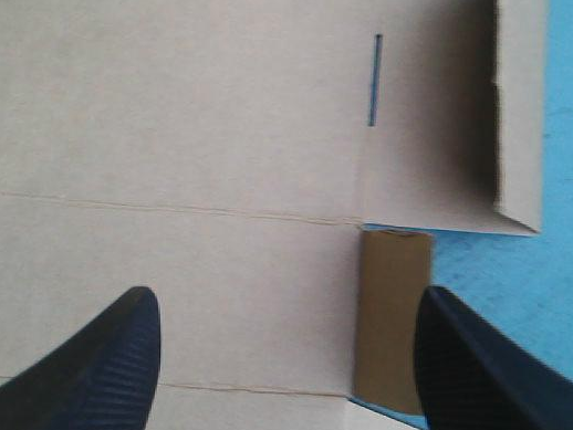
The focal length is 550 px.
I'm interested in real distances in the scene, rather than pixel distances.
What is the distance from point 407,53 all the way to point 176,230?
181 millimetres

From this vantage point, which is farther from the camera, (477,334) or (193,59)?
(193,59)

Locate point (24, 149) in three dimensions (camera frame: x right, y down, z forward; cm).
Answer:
(-15.5, -3.9, 32.3)

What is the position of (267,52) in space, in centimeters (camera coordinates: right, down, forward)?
(-1.2, -10.2, 33.7)

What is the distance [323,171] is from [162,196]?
0.098 m

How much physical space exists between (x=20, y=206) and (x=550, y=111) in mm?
326

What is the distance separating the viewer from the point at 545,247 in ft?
1.097

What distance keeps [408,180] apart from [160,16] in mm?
185

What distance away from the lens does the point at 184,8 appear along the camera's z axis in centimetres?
33.7

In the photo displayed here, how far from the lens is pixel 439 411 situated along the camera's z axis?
0.109m

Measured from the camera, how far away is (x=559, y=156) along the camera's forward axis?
34.0 cm

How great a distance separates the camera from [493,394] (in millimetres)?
85

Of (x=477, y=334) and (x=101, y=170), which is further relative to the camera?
(x=101, y=170)

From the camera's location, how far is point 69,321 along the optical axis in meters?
0.316

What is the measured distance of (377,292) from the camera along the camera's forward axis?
0.304 m

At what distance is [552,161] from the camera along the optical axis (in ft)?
1.113

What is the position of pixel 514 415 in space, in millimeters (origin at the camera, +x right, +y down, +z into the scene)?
(31, 27, 78)

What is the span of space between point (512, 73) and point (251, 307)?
0.189 metres

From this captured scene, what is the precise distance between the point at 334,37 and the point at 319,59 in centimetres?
1.8

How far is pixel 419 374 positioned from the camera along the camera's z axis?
0.121 meters

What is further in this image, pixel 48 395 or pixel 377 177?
pixel 377 177
